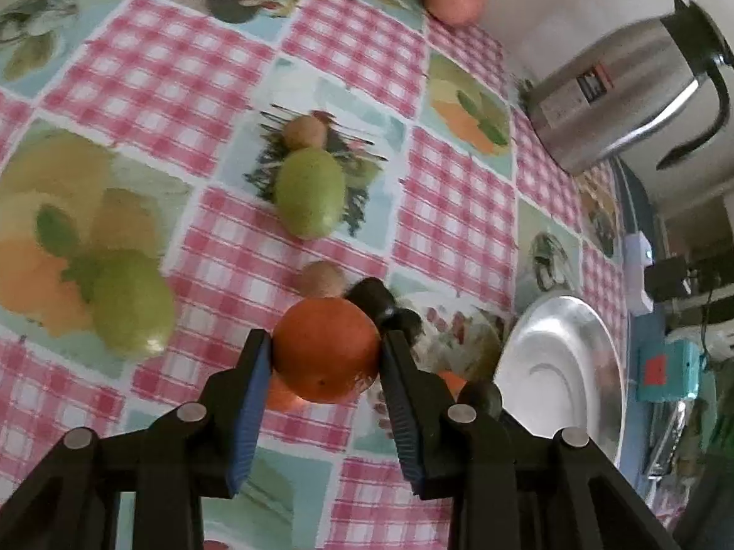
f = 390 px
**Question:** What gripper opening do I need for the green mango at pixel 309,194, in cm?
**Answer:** ~3.9 centimeters

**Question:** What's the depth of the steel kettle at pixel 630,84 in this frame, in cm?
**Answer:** ~28.5 centimeters

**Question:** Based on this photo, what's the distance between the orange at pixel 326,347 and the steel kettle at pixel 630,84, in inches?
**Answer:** ~16.4 inches

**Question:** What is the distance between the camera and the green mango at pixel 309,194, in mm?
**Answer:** ~199 millimeters

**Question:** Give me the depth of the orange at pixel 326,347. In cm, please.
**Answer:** ~11.0 centimeters

